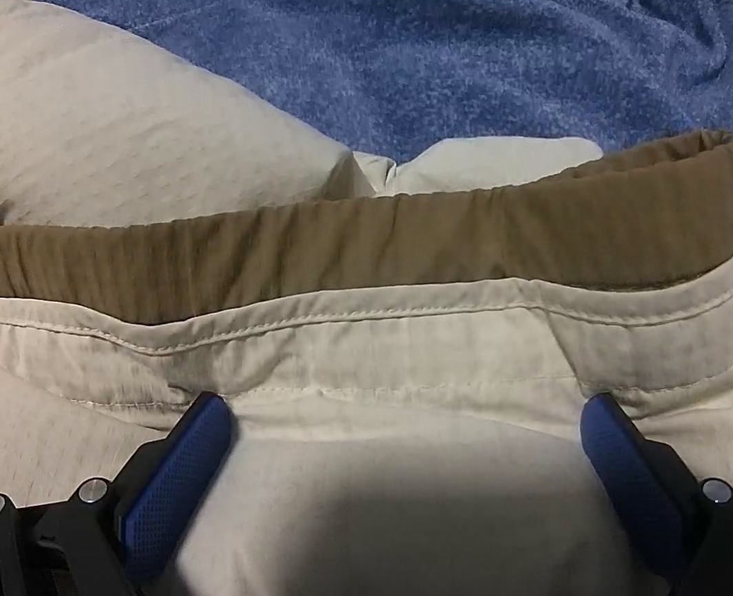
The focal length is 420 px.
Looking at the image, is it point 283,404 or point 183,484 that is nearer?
point 183,484

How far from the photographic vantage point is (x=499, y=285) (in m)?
0.10

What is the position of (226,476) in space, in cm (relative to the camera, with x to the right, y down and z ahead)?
(-3.6, 4.5, 9.7)

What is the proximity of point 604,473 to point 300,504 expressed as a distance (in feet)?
0.23

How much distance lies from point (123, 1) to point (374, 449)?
0.41 metres

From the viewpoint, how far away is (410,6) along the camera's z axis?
18.5 centimetres

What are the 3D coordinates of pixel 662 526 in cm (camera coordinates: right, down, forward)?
(5.4, 4.4, 5.7)

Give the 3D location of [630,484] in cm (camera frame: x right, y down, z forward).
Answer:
(5.5, 4.0, 7.1)

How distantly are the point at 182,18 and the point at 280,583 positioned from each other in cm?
33.8

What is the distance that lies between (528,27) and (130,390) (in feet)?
0.72

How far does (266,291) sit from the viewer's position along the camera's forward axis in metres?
0.10

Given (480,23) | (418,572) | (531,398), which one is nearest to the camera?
(418,572)

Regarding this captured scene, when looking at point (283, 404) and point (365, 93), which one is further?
point (365, 93)

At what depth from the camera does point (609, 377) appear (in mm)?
90

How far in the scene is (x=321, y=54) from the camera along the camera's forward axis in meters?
0.20

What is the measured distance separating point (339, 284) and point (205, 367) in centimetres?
4.3

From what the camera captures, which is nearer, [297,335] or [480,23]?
[297,335]

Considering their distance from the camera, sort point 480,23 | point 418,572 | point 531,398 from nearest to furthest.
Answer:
point 418,572
point 531,398
point 480,23

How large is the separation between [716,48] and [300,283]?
0.995 feet

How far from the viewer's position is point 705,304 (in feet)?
0.24

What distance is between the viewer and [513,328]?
9.5 centimetres

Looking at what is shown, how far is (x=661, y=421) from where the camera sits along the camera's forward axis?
0.09 m

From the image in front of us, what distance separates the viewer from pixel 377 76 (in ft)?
0.61
